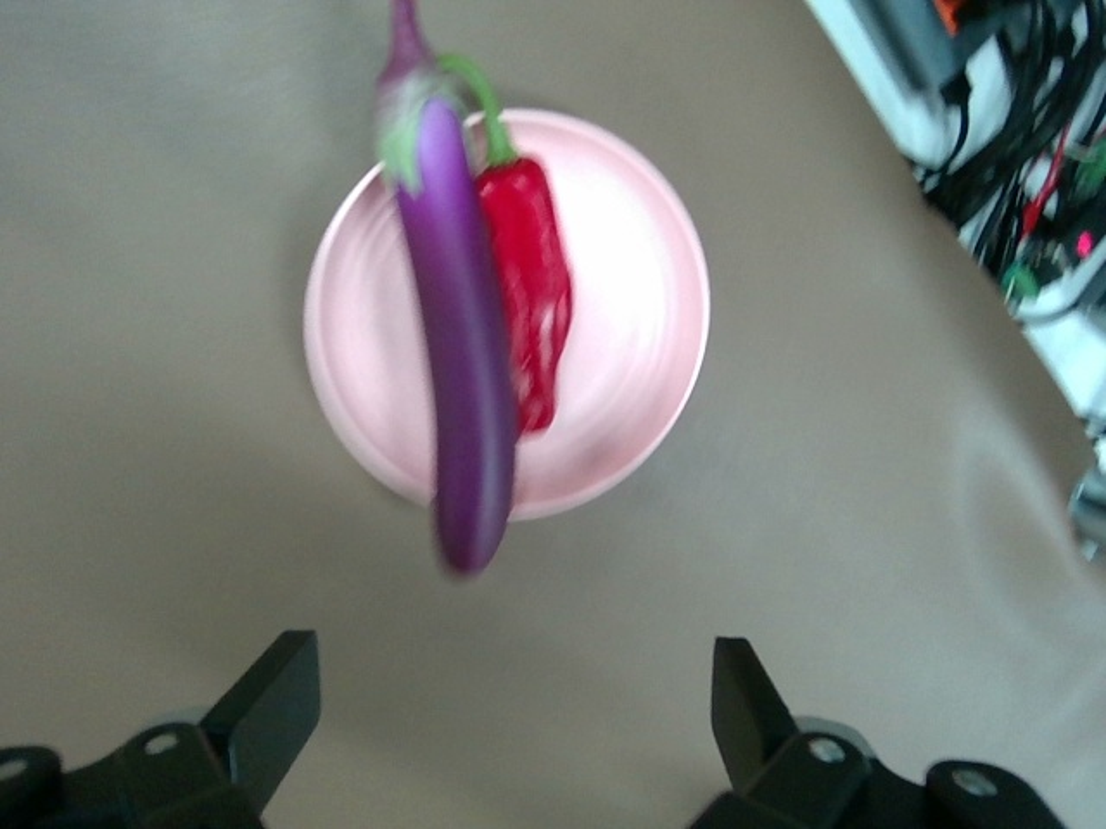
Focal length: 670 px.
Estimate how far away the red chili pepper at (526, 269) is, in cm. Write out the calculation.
Real span ≈ 15.4 cm
Edges: (486, 82), (556, 402)
Span in the image = √((556 - 486)² + (402 - 82)²) = 328 px
Distance = focal length × real span / span in the image = 670 × 15.4 / 328 = 31.5 cm
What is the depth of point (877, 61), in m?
0.357
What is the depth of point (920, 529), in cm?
47.1
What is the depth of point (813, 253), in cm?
38.5
